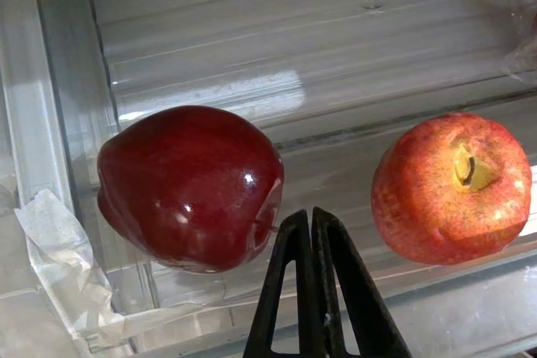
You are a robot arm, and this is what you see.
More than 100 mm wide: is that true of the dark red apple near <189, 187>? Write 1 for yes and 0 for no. 0
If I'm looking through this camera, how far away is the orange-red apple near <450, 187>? About 19.0 cm.
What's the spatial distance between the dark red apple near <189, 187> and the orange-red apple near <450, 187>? About 11.4 cm.
